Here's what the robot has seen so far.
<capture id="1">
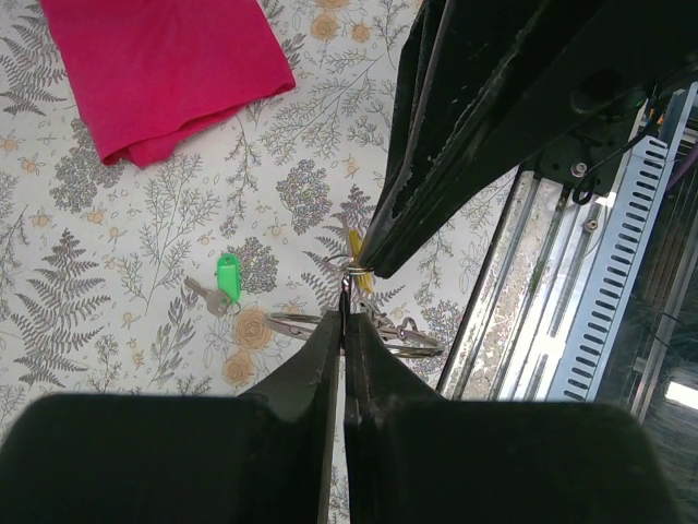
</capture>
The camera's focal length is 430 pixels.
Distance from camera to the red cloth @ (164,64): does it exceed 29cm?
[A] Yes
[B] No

[A]

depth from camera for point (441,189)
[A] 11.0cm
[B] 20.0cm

[A]

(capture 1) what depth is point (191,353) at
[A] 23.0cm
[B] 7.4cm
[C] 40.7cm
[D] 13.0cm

[C]

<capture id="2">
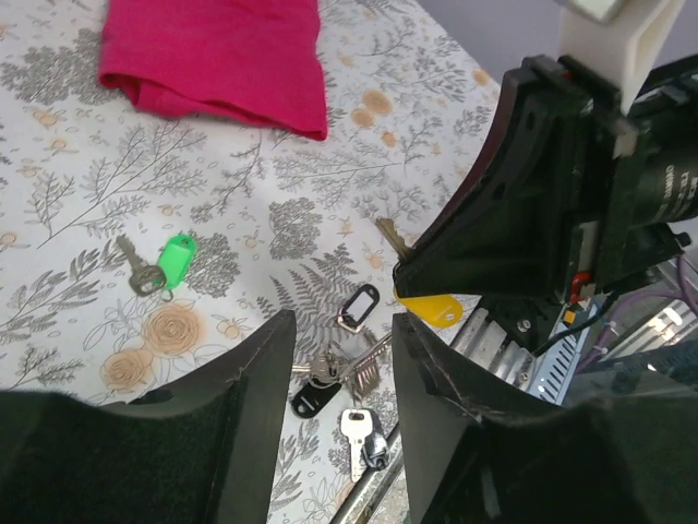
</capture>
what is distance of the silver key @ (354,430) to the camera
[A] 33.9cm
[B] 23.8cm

[A]

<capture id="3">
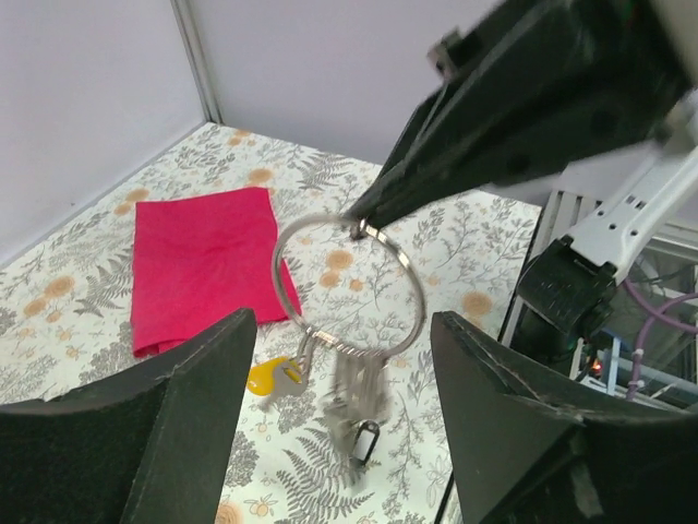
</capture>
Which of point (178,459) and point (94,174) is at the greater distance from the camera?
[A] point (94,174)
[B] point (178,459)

[A]

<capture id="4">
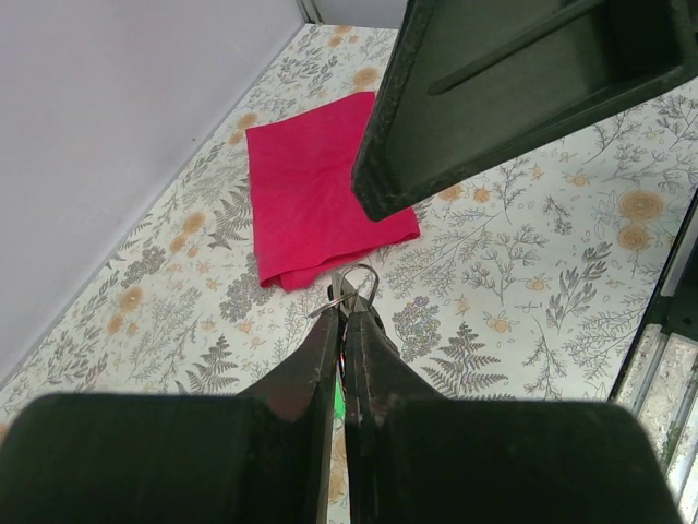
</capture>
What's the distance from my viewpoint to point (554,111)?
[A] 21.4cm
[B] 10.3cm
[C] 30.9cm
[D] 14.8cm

[B]

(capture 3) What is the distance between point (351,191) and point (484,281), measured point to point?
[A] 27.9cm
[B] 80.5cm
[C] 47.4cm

[A]

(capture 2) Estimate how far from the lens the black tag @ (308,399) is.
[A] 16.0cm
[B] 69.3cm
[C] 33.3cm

[C]

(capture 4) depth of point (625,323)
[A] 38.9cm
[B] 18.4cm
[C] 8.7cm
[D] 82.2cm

[A]

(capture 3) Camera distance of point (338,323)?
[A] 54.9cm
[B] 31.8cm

[A]

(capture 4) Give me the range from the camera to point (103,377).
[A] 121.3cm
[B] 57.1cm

[B]

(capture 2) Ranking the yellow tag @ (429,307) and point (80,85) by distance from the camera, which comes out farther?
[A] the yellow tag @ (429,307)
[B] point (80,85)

[B]

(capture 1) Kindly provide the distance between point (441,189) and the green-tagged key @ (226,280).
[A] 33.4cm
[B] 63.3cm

[A]

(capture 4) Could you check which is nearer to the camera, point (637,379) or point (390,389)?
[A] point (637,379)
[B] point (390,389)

[B]

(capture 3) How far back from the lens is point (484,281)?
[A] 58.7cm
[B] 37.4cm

[A]

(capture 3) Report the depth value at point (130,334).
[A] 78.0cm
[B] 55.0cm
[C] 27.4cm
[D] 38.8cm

[B]

